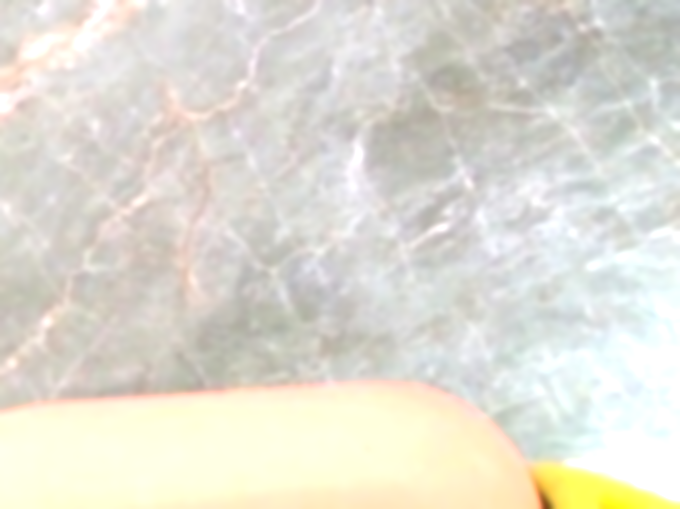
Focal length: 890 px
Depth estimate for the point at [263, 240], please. 0.174 m
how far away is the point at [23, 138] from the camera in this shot 0.184 m
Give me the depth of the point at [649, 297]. 0.155 m
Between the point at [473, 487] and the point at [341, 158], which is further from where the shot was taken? the point at [341, 158]
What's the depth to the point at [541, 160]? 0.153 m
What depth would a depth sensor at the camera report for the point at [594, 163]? 0.151 m
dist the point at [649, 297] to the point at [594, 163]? 0.024 m
